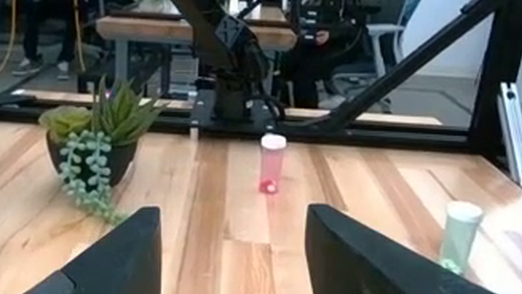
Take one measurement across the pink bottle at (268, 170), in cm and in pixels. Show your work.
Actual size ≈ 6.8 cm
Edge pixels: (265, 193), (274, 134)
Apparent size = √((274 - 265)² + (193 - 134)²) = 60 px
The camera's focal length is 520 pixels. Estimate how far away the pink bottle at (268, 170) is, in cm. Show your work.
Distance from the camera = focal length × actual size / apparent size = 520 × 6.8 / 60 = 58.9 cm
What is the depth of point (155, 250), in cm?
9.2
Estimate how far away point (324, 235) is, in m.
0.093
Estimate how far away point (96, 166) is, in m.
0.532
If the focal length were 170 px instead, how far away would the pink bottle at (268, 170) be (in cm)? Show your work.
Distance from the camera = focal length × actual size / apparent size = 170 × 6.8 / 60 = 19.3 cm
